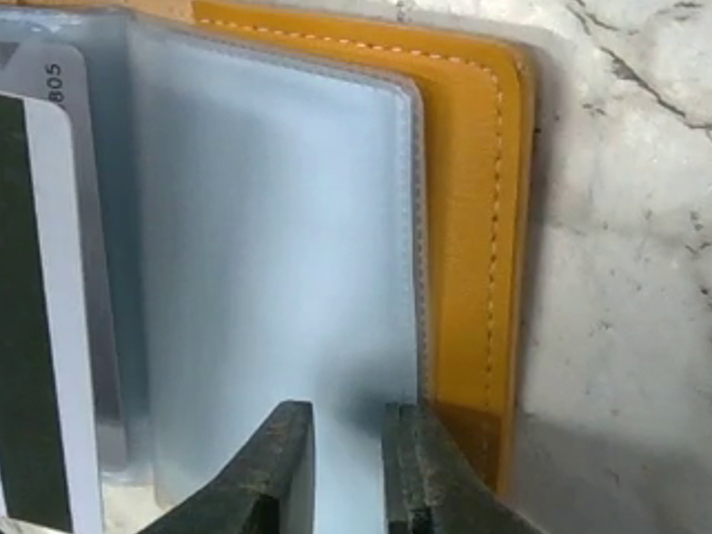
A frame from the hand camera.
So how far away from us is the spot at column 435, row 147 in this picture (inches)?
About 5.2 inches.

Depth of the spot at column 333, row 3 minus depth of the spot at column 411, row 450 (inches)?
About 1.0 inches.

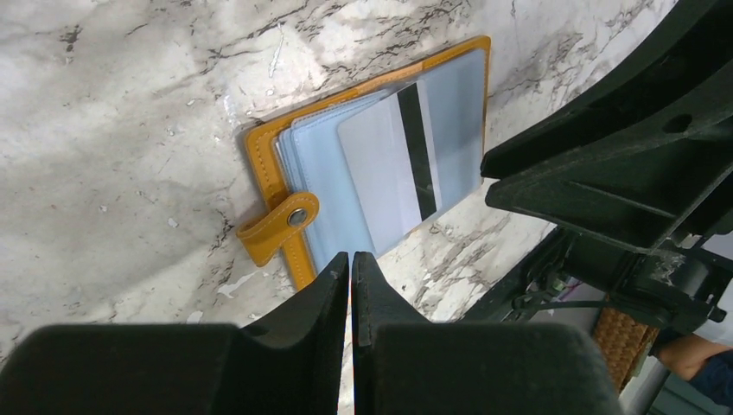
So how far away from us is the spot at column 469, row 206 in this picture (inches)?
About 11.3 inches.

